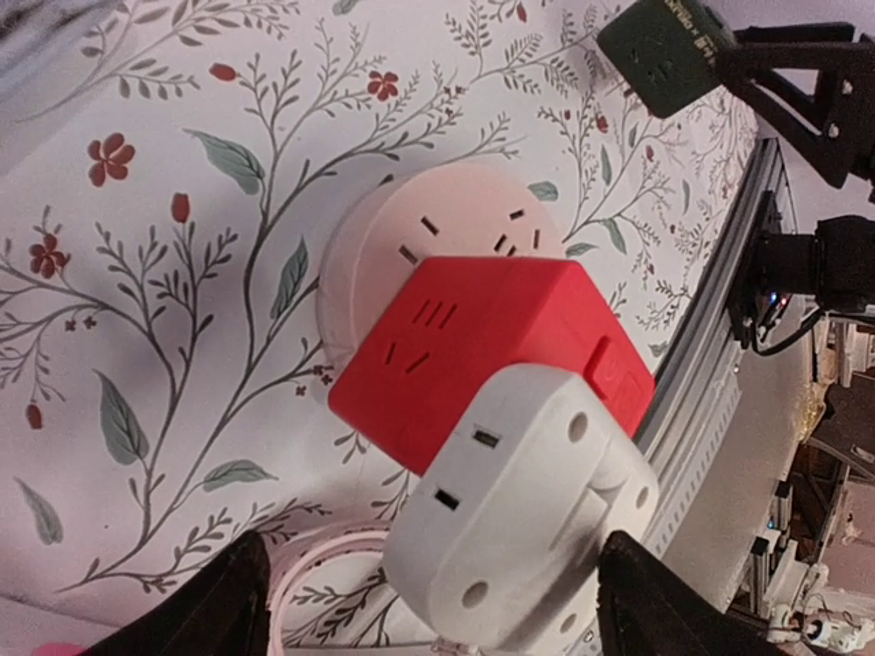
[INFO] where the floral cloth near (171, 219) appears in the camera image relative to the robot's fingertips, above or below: Above
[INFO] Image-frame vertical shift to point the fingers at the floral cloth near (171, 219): Up
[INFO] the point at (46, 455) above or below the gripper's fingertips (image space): Above
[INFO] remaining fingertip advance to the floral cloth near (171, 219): 7 cm
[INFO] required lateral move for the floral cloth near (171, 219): Left
